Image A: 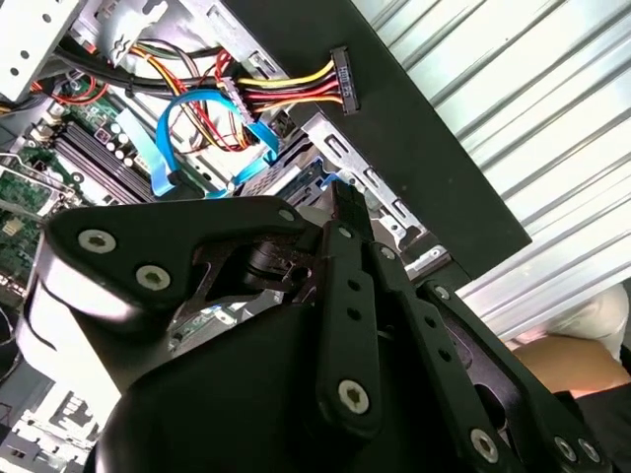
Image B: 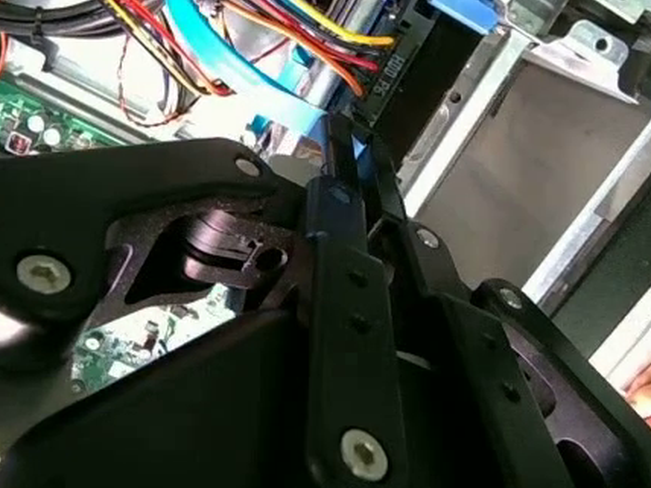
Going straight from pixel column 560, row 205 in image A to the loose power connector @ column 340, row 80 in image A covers thirty-three centimetres.
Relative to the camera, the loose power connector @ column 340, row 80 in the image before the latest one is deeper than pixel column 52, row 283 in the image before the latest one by seven centimetres.
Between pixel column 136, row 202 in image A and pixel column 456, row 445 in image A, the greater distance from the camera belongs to pixel column 136, row 202 in image A.
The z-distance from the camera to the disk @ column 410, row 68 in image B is sixteen centimetres.
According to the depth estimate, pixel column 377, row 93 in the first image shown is sixteen centimetres from the camera.
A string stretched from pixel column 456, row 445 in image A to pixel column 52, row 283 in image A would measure eight centimetres.
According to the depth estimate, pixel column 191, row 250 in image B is eleven centimetres from the camera.
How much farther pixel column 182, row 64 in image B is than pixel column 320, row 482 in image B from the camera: seventeen centimetres.
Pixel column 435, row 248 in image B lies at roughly twelve centimetres from the camera.
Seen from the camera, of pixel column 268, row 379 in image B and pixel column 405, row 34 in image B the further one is pixel column 405, row 34 in image B.
